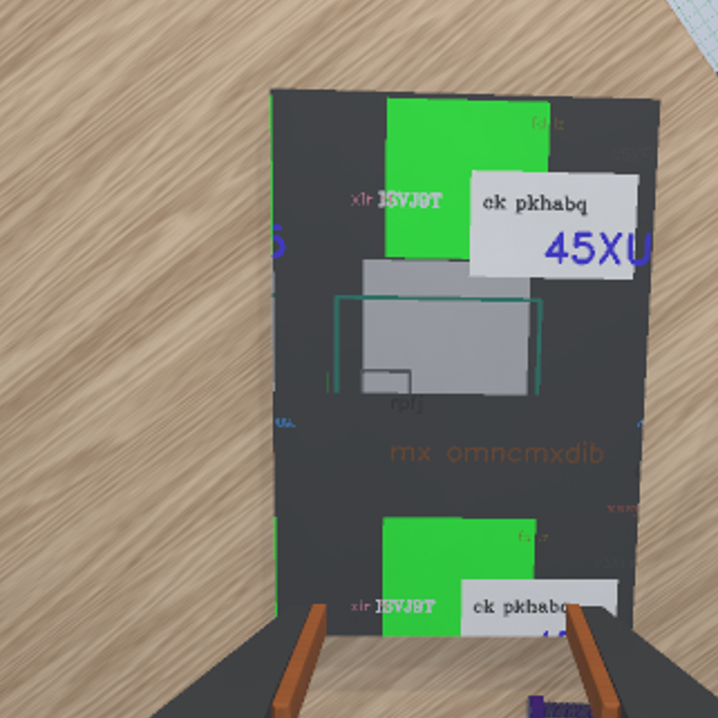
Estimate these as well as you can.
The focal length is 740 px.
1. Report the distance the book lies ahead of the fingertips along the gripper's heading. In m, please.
0.197
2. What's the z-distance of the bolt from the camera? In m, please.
0.356
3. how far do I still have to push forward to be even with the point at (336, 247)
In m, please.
0.195
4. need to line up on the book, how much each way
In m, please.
right: 0.006 / up: 0.026
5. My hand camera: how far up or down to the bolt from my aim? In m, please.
down: 0.147
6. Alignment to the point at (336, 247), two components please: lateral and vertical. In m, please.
left: 0.047 / up: 0.073
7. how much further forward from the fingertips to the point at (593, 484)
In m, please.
0.200
